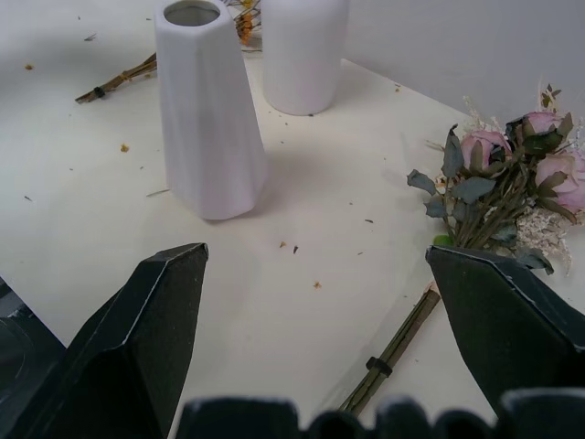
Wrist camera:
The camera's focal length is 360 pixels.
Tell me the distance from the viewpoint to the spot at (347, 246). About 30.0 cm
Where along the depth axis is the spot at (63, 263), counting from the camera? About 27.4 cm
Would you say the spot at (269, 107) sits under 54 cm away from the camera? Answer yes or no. Yes
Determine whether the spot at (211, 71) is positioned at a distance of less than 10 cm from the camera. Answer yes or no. No
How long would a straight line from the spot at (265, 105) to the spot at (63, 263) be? About 24.8 cm
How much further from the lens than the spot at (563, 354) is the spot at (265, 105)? About 33.6 cm
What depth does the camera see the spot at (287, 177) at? About 33.7 cm
